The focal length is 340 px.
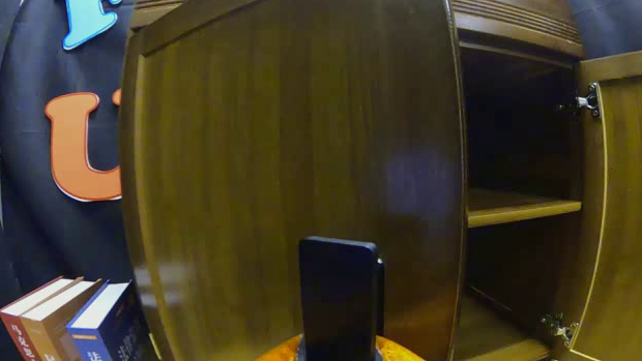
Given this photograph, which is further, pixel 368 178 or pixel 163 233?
pixel 163 233

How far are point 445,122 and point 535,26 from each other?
0.37 meters

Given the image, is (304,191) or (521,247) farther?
(521,247)

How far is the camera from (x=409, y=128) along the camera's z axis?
124mm

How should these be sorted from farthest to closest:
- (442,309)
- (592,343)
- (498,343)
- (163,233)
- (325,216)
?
(498,343) → (592,343) → (163,233) → (325,216) → (442,309)

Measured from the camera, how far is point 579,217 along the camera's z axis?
0.37 m

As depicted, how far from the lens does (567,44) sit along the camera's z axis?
1.078ft

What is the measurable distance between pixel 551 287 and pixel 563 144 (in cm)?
26.2

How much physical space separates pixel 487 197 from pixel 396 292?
409 millimetres

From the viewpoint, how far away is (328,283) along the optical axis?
106mm

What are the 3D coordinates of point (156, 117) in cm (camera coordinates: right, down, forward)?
(-13.6, -6.0, 24.5)

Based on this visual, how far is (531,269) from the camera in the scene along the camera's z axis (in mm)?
474

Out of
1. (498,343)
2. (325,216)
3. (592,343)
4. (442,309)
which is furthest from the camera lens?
(498,343)

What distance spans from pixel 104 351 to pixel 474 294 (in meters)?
0.72

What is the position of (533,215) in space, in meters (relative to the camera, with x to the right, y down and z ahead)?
(0.257, 0.047, 0.340)

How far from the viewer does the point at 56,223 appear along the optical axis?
65.7 cm

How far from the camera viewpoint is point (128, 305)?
15.14 inches

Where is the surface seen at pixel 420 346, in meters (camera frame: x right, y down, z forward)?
(0.044, 0.085, 0.128)

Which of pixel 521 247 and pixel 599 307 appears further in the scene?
pixel 521 247

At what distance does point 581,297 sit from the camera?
347 millimetres

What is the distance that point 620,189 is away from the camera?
29.4cm

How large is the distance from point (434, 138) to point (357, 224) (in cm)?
5.3

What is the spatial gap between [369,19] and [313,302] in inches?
5.27
